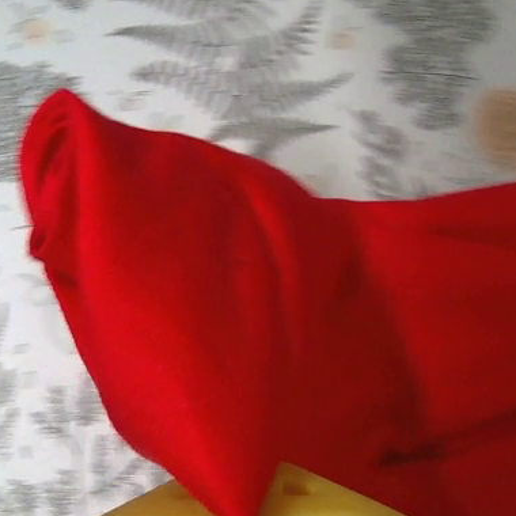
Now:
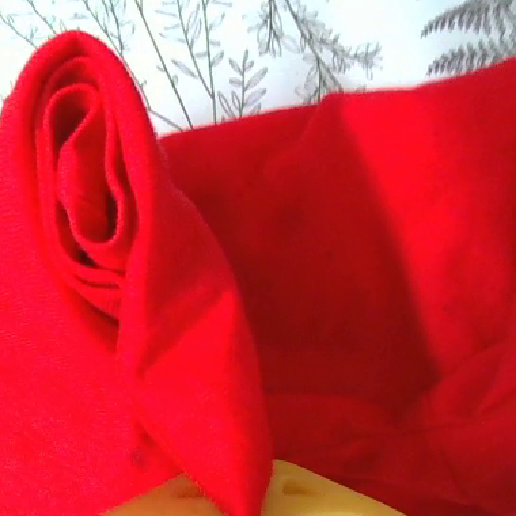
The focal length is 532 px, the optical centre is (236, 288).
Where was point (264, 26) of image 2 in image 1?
out of view
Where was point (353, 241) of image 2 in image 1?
out of view
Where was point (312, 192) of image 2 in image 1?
out of view
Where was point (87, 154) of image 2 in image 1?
moved
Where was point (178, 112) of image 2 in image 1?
out of view
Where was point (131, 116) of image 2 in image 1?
moved
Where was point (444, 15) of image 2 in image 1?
out of view
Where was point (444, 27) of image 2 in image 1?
out of view
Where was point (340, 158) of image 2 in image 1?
out of view
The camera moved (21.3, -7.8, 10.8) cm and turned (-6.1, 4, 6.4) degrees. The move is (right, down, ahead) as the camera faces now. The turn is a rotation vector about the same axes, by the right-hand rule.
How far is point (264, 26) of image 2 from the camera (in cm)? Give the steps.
In image 1: out of view, so can't triangulate
Depth by eye ≈ 16.3 cm
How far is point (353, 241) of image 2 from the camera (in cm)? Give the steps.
In image 1: out of view, so can't triangulate
Depth by eye ≈ 15.2 cm
